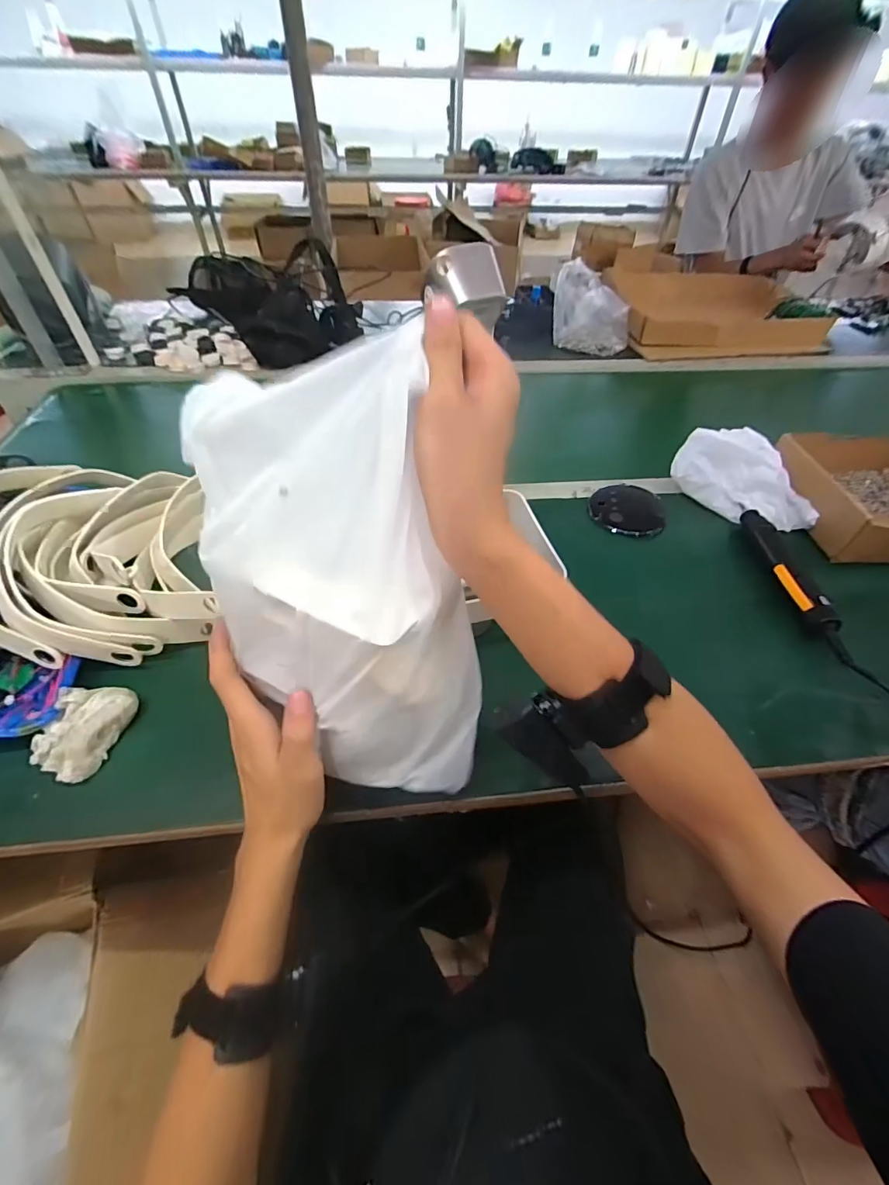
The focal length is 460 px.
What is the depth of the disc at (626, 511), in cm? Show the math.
Opposite edges: (588, 505), (665, 518)
Real size ~ 11.2 cm
Size in the image = sqrt((665 - 588)**2 + (518 - 505)**2) = 78 px
Depth = focal length * real size / size in the image = 460 * 11.2 / 78 = 66.1 cm
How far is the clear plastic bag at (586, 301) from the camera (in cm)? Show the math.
Opposite edges: (578, 257), (578, 354)
Real size ~ 21.8 cm
Size in the image = 354 - 257 = 97 px
Depth = focal length * real size / size in the image = 460 * 21.8 / 97 = 103.4 cm
